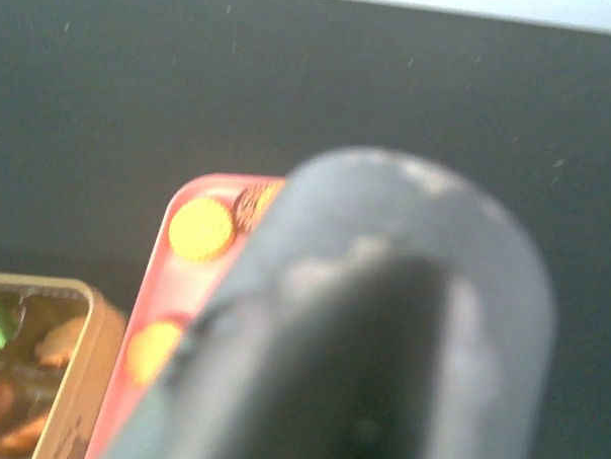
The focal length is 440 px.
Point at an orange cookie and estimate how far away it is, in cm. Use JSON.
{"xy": [201, 228], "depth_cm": 31.4}
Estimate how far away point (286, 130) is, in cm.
37.8
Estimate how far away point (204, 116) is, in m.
0.390
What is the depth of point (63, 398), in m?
0.221
